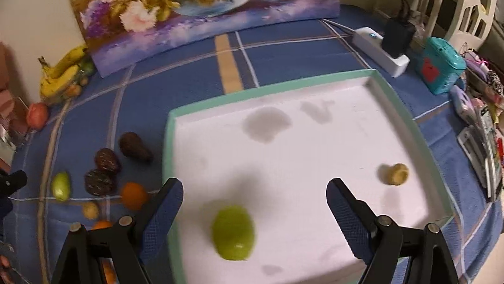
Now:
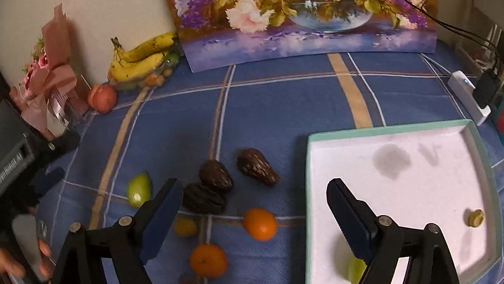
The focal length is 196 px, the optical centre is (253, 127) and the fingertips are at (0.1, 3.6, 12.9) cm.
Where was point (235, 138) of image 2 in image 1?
[124, 128]
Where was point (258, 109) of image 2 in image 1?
[144, 99]
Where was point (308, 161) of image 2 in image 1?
[169, 136]
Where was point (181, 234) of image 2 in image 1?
[89, 217]
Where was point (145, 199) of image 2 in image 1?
[67, 193]
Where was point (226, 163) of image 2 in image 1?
[117, 150]
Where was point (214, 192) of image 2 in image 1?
[104, 174]
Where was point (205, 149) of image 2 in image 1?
[103, 142]
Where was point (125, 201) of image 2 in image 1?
[54, 200]
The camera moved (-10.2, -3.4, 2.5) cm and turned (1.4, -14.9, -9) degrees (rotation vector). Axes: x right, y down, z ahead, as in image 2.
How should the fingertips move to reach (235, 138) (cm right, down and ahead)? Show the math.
Same point in image 1: (124, 128)
Lens distortion: too large to triangulate
Depth ~ 27.8 cm
Right of the camera = (x - centre x) * depth / focal length = (235 - 253) * 27.8 / 196 = -2.6 cm
Down from the camera = (y - centre y) * depth / focal length = (138 - 127) * 27.8 / 196 = 1.6 cm
Offset = (right, down, depth) - fingertips = (-2.6, 1.6, 27.8) - (0.1, 3.6, 12.9) = (-2.7, -2.0, 14.9) cm
Would the fingertips close on that exact spot? no
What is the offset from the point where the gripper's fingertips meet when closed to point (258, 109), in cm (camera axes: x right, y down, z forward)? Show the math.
Same point in image 1: (144, 99)
Lens distortion: too large to triangulate
Depth ~ 30.1 cm
Right of the camera = (x - centre x) * depth / focal length = (258 - 253) * 30.1 / 196 = 0.8 cm
Down from the camera = (y - centre y) * depth / focal length = (109 - 127) * 30.1 / 196 = -2.8 cm
Offset = (right, down, depth) - fingertips = (0.8, -2.8, 30.1) - (0.1, 3.6, 12.9) = (0.7, -6.4, 17.2) cm
Would the fingertips close on that exact spot? no
